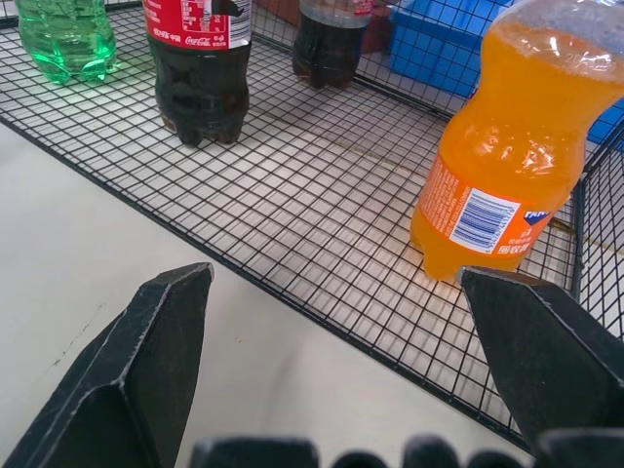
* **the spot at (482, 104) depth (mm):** 164
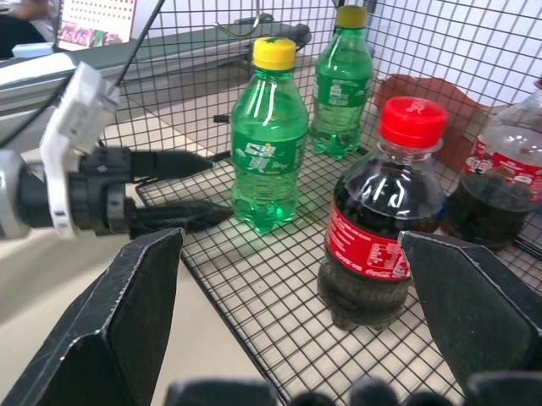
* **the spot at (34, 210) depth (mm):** 223
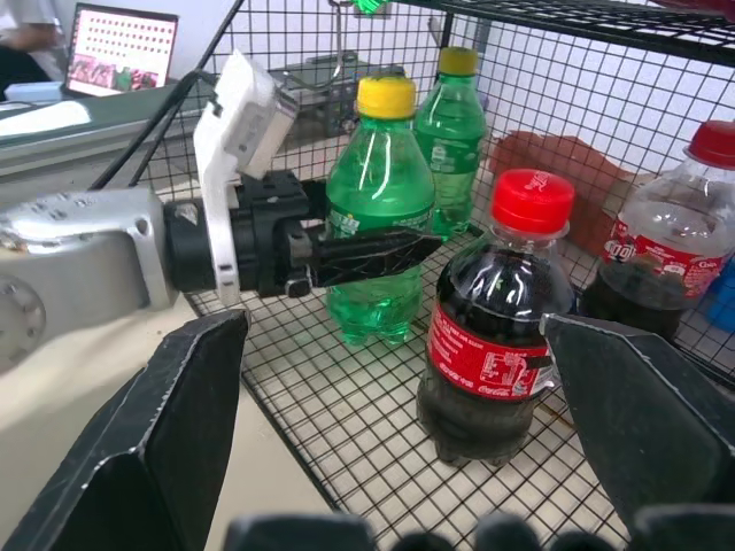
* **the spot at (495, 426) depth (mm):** 224
